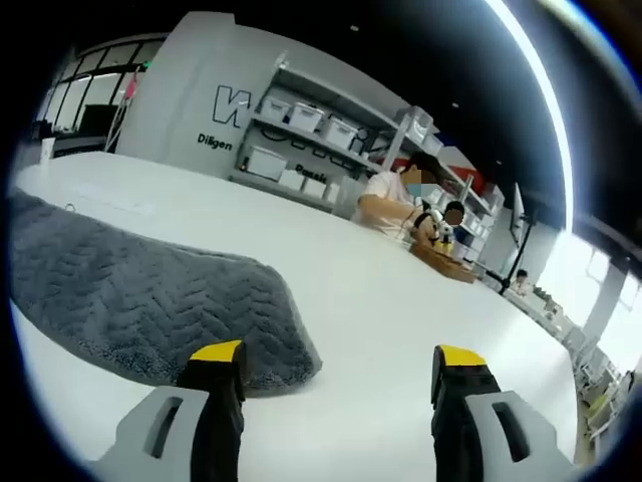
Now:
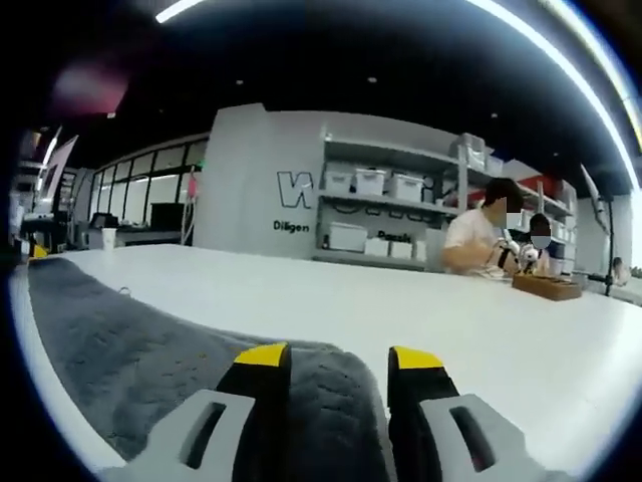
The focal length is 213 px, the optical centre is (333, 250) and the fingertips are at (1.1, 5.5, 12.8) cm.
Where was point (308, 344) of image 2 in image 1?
[237, 257]
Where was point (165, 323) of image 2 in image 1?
[119, 238]
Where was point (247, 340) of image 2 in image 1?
[190, 251]
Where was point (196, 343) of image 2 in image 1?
[151, 255]
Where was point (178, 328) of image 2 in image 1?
[133, 242]
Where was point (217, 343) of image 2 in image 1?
[168, 254]
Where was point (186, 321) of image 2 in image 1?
[136, 235]
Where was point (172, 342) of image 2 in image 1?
[131, 255]
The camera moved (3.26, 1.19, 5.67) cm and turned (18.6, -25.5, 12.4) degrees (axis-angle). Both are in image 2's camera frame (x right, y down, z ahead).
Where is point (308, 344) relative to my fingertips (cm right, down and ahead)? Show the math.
Match in image 1: (237, 257)
Lens distortion: too large to triangulate
Depth by eye ≈ 19.3 cm
Right of the camera ≈ -2.5 cm
Down from the camera ≈ 9.2 cm
From the fingertips = (right, down, depth) - fingertips = (-2.5, 9.2, 19.3) - (1.1, 5.5, 12.8) = (-3.6, 3.7, 6.5) cm
Between the fingers? no
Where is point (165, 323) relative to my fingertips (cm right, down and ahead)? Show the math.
Match in image 1: (119, 238)
Lens distortion: too large to triangulate
Depth by eye ≈ 16.0 cm
Right of the camera ≈ -17.6 cm
Down from the camera ≈ 7.7 cm
From the fingertips = (right, down, depth) - fingertips = (-17.6, 7.7, 16.0) - (1.1, 5.5, 12.8) = (-18.7, 2.2, 3.2) cm
Between the fingers? no
